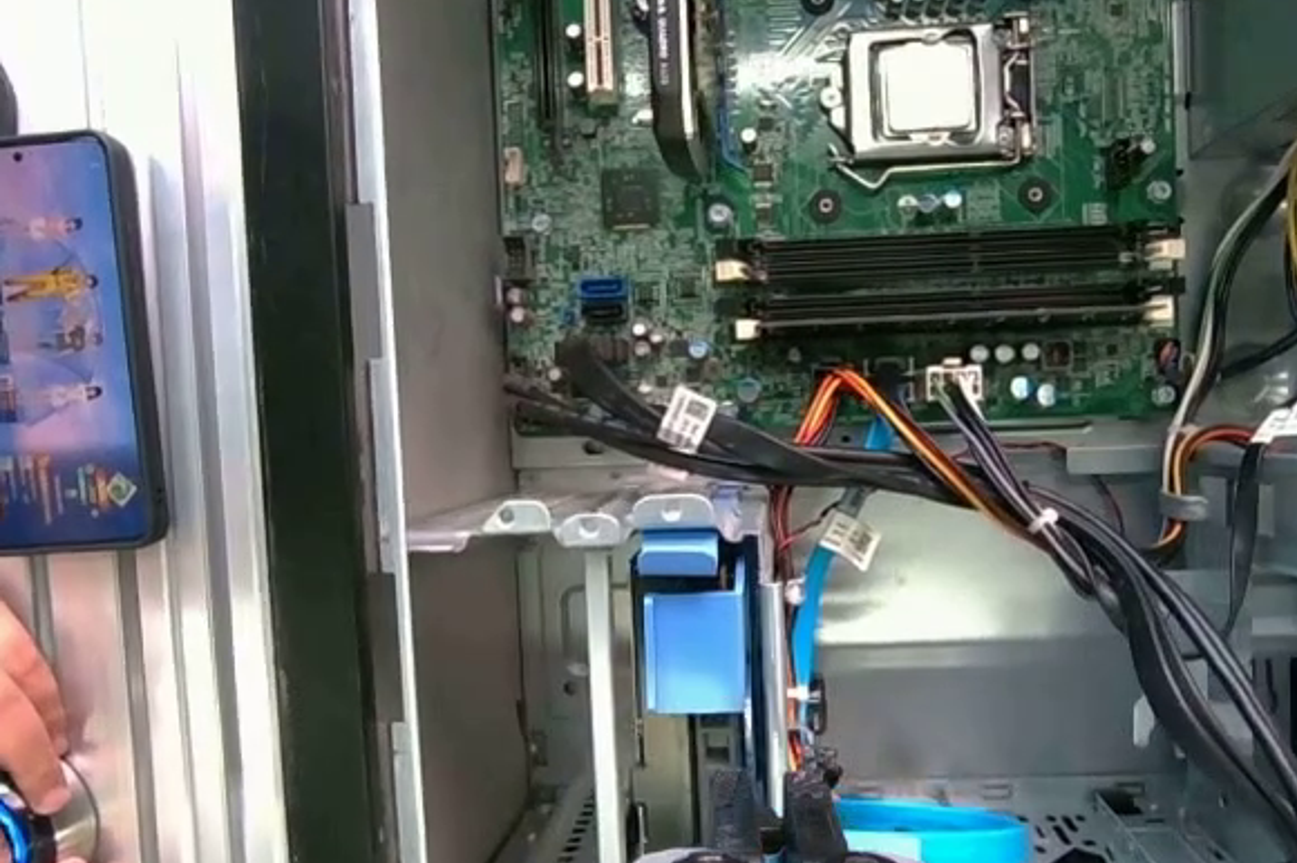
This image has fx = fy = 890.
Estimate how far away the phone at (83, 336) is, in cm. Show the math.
Actual size ~ 16.5 cm
Edges: (83, 133), (83, 548)
Size in the image = 548 - 133 = 415 px
Depth = focal length * actual size / size in the image = 890 * 16.5 / 415 = 35.4 cm
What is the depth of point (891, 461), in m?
0.278
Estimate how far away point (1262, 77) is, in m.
0.273
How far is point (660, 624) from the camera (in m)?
0.190
